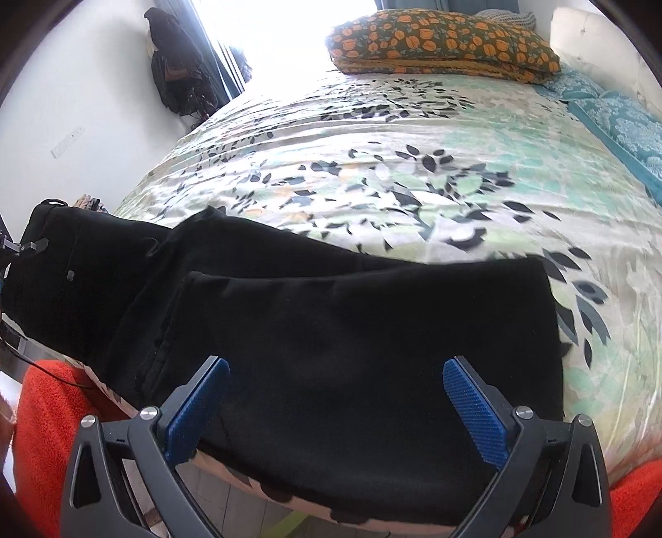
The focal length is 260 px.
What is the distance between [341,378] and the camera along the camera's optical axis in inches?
5.89

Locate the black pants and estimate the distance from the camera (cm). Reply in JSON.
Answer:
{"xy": [331, 331], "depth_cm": 16.5}

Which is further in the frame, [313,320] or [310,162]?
[310,162]

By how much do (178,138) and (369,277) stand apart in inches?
109.03

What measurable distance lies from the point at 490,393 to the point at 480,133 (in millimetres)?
464

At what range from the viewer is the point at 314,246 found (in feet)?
0.704

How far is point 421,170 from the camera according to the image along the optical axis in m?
0.291

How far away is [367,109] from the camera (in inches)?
18.75

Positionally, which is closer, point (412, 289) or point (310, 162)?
point (412, 289)

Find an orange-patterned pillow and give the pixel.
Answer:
(439, 42)

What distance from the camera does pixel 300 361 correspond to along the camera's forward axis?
6.40 inches

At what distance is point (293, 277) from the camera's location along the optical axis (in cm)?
21.1

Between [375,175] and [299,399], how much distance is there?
27.1 cm

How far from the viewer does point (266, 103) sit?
2.356ft

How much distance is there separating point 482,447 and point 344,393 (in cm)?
9.3

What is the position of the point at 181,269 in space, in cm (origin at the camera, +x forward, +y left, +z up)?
(24.6, 17.0, 1.7)

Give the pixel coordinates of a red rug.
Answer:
(46,435)

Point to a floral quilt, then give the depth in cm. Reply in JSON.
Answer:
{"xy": [414, 166], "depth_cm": 30.0}

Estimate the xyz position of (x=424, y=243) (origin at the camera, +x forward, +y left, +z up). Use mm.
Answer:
(214, -79, 36)

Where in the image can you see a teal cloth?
[621, 120]

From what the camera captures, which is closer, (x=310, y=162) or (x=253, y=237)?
(x=253, y=237)

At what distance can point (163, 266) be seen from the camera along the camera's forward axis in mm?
252
